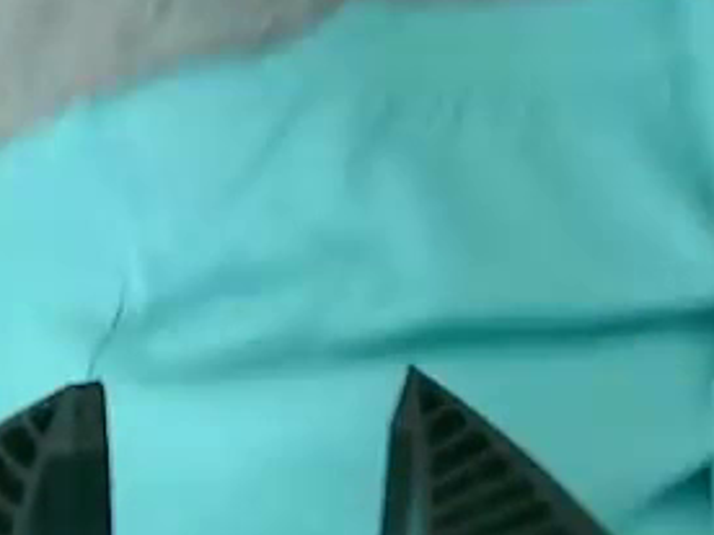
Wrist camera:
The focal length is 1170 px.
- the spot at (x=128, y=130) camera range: 12.4 inches
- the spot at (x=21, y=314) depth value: 12.3 inches
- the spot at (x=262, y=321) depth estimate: 12.0 inches
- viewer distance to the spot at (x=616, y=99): 11.9 inches
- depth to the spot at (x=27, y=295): 12.3 inches
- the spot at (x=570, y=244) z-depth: 11.8 inches
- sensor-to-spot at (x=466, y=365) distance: 11.6 inches
